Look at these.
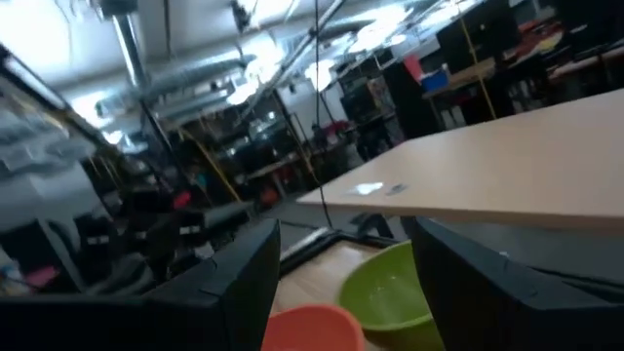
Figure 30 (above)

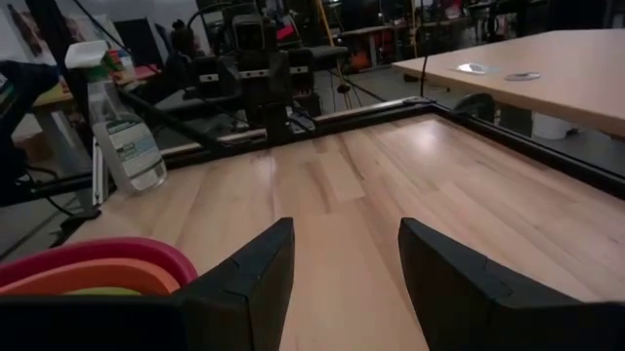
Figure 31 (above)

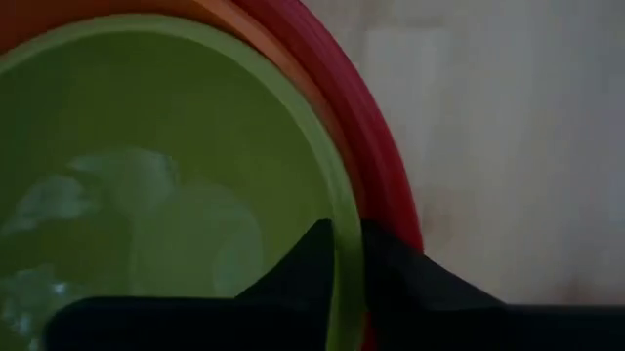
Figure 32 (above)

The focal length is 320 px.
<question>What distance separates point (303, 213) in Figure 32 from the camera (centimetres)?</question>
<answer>approx. 13 cm</answer>
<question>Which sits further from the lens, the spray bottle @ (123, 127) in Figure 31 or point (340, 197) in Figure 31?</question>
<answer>the spray bottle @ (123, 127) in Figure 31</answer>
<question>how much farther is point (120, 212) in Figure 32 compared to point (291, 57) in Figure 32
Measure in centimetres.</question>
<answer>approx. 4 cm</answer>
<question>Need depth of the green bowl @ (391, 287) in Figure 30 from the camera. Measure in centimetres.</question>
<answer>approx. 47 cm</answer>
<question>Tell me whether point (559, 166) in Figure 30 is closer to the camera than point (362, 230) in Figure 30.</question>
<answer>yep</answer>
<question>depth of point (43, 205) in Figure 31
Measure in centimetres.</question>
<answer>approx. 71 cm</answer>
